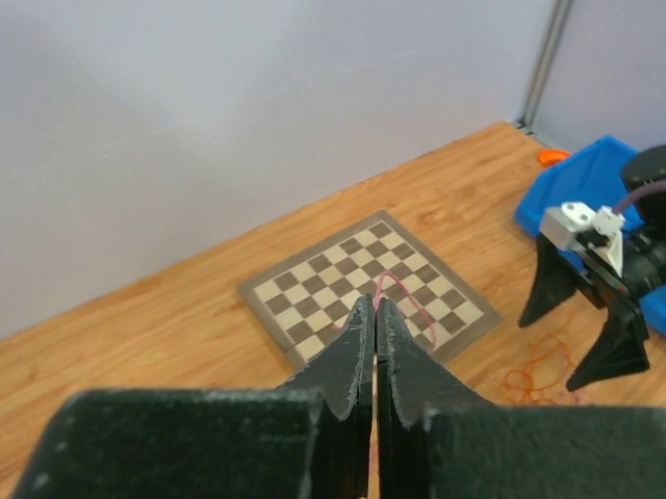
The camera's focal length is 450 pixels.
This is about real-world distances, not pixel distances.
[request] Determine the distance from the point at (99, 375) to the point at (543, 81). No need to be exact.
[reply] 1.02m
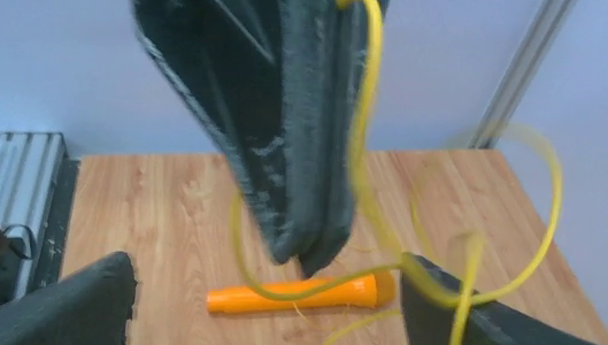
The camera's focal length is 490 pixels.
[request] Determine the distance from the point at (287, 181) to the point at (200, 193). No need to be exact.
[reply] 0.65m
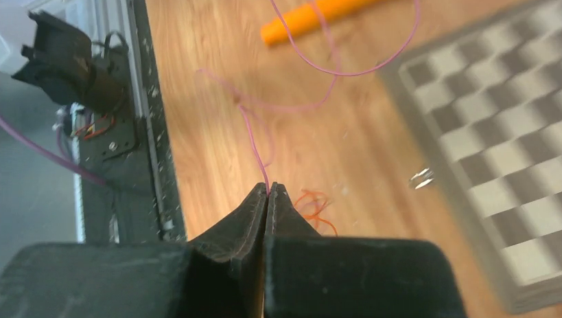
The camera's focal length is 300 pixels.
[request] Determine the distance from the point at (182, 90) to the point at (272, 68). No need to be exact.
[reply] 0.14m
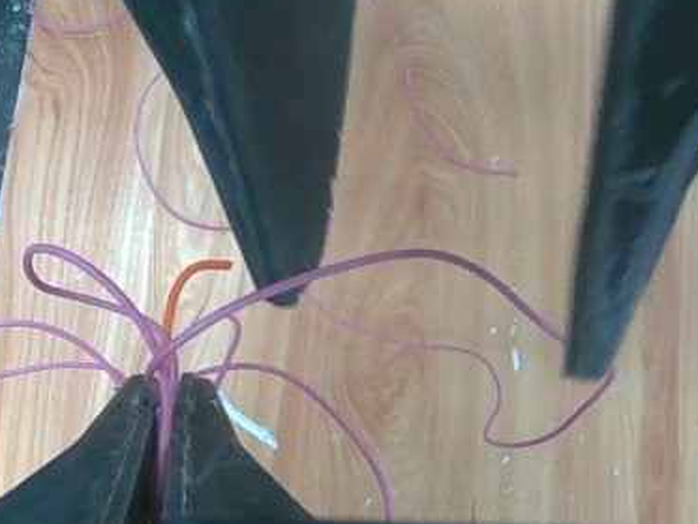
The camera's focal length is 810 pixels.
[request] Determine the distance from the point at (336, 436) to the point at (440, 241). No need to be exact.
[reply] 0.09m
